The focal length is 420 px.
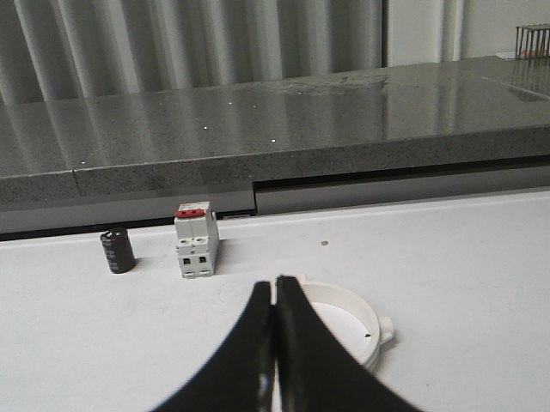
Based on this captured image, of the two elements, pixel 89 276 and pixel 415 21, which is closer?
pixel 89 276

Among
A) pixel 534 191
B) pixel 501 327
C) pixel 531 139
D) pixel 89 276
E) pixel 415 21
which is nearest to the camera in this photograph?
pixel 501 327

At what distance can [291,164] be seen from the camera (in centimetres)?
55.1

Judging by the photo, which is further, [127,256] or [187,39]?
[187,39]

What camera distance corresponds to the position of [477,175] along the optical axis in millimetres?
581

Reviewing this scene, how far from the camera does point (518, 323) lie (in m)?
0.365

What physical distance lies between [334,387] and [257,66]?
42.81 inches

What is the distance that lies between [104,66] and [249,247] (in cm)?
80.5

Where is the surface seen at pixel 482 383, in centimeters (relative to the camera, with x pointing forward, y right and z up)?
(31.4, 15.5, -13.8)

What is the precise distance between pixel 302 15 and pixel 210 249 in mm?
775

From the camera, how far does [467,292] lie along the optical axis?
408 millimetres

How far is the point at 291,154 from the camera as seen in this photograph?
54.5 centimetres

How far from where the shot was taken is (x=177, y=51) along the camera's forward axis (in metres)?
1.055

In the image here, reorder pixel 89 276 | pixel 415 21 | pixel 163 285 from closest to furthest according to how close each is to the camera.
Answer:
pixel 163 285
pixel 89 276
pixel 415 21

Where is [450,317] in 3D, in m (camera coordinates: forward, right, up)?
(0.380, 0.159, -0.108)

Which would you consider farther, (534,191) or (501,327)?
(534,191)

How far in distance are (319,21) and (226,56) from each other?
241 millimetres

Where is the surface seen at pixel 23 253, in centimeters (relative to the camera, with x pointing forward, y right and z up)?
(56.6, -33.0, -7.6)

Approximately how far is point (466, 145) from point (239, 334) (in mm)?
530

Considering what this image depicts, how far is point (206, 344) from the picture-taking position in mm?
379

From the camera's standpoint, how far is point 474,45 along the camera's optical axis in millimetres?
1064

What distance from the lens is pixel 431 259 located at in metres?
0.463

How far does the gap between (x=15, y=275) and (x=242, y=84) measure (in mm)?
695
